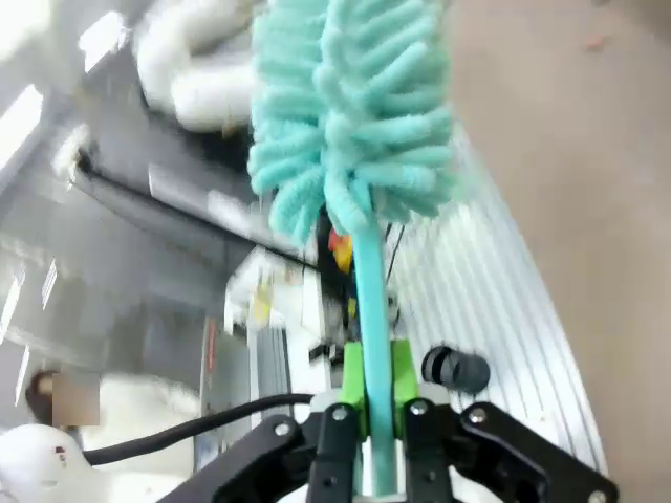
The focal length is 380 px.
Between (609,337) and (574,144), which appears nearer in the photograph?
(609,337)

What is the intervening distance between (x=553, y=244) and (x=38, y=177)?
3.354m

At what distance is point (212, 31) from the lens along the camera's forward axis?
72.1 centimetres

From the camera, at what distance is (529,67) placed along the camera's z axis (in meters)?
0.538

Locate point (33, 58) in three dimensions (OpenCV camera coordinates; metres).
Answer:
(-2.122, -1.470, 1.853)

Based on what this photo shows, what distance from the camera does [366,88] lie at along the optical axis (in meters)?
0.108

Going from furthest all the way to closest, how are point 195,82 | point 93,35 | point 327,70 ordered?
point 93,35, point 195,82, point 327,70

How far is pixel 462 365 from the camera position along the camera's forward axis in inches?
21.61

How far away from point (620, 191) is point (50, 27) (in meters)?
3.257

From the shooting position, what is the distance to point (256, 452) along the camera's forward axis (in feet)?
0.309

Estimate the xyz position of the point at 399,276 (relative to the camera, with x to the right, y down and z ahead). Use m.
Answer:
(0.169, 0.033, 0.878)

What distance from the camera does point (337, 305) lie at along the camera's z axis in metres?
0.890

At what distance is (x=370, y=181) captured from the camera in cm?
11.3

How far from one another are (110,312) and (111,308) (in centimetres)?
3.3

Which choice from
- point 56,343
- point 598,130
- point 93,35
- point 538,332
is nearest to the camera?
point 598,130

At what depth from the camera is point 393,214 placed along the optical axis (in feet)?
0.409

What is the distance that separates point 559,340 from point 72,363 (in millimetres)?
2634

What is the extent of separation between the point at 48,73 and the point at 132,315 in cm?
217.8

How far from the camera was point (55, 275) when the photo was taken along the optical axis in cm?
223.1

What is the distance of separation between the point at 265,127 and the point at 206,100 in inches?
26.33

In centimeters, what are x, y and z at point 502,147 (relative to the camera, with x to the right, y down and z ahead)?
(28.5, -18.7, 55.8)

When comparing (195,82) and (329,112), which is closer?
(329,112)

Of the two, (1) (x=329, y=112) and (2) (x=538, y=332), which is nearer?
(1) (x=329, y=112)
